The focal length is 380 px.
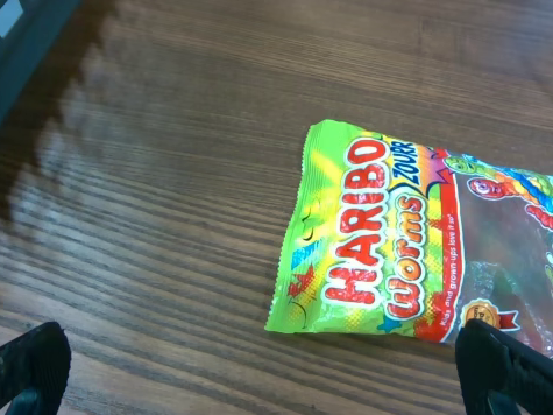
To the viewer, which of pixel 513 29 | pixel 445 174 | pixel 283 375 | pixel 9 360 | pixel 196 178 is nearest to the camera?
pixel 9 360

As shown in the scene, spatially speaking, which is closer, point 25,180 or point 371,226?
point 371,226

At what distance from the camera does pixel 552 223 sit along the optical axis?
8.30 inches

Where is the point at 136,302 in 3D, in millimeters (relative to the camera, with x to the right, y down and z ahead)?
(-73, 49, 194)

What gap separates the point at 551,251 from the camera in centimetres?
20.4

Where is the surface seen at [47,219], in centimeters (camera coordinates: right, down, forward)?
(-12.9, 0.7, 20.8)

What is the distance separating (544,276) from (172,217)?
0.198 m

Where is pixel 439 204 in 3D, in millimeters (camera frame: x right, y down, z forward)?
(84, -1, 198)

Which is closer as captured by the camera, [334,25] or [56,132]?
[56,132]

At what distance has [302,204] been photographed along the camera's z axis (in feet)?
0.741

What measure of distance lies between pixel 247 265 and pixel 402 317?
84 mm

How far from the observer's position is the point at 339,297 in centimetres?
17.8

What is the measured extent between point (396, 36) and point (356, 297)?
24.0 centimetres

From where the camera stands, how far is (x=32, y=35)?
0.766 ft

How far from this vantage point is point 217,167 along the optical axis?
23.7 centimetres

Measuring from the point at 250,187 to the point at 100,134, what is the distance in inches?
4.06

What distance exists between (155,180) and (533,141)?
0.877ft

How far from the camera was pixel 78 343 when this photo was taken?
0.181m

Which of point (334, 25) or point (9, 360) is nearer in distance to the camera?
point (9, 360)

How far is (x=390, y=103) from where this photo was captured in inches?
11.03

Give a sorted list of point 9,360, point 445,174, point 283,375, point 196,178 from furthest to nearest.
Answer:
point 196,178
point 445,174
point 283,375
point 9,360

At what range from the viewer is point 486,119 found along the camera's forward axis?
0.929 feet

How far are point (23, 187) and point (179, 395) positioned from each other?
14.9 centimetres
